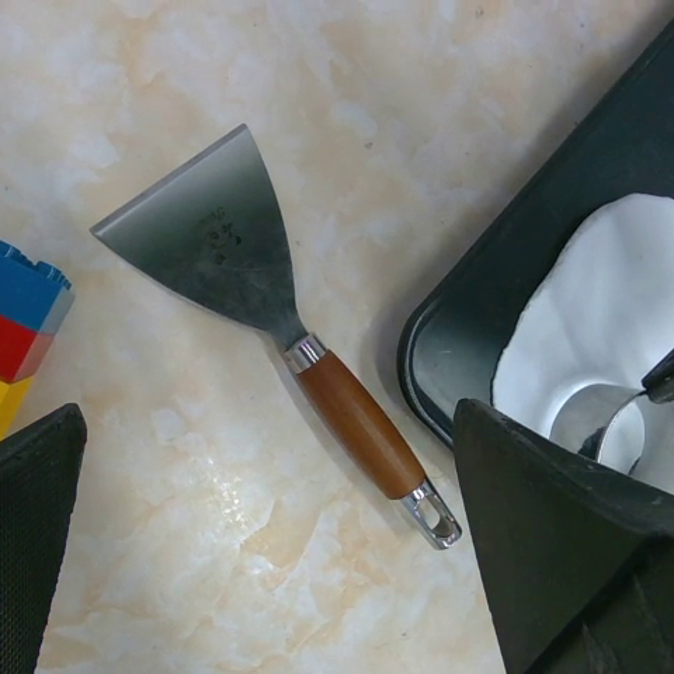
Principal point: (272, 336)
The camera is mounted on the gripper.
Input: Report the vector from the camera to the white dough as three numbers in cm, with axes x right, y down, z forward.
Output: 19.8, -2.4, 34.0
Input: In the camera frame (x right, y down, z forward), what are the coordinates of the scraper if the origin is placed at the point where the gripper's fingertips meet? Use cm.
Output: -3.5, -6.9, 13.7
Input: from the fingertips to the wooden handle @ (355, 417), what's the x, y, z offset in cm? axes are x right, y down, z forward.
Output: 3.9, 1.8, 13.2
